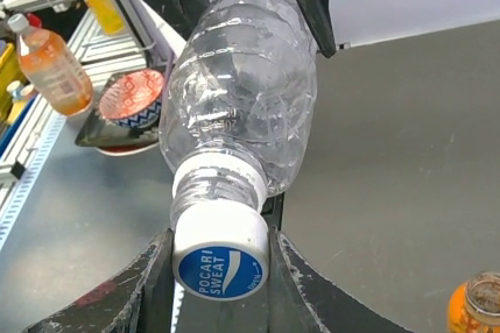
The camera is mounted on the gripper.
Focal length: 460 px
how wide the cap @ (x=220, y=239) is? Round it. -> 0.03 m
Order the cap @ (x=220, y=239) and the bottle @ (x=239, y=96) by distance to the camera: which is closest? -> the cap
